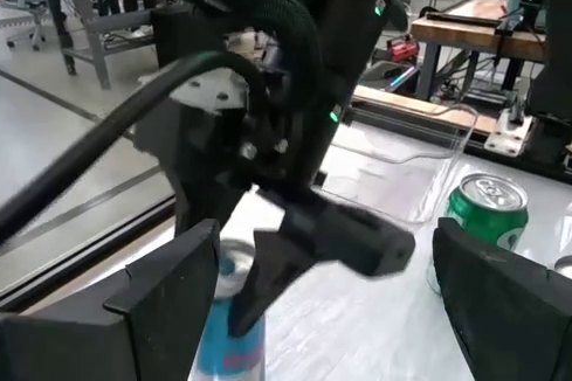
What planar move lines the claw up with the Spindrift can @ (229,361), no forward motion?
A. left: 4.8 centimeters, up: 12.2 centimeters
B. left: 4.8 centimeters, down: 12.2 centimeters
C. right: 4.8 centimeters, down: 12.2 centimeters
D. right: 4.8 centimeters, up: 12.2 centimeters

B. left: 4.8 centimeters, down: 12.2 centimeters

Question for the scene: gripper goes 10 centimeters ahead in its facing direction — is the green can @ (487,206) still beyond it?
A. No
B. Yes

B. Yes

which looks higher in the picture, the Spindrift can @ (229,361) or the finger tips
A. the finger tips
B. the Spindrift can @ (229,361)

A. the finger tips

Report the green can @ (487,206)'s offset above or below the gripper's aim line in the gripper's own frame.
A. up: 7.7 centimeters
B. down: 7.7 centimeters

B. down: 7.7 centimeters

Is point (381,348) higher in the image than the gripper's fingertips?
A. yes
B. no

B. no

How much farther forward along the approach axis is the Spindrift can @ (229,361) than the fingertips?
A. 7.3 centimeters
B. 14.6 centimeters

A. 7.3 centimeters

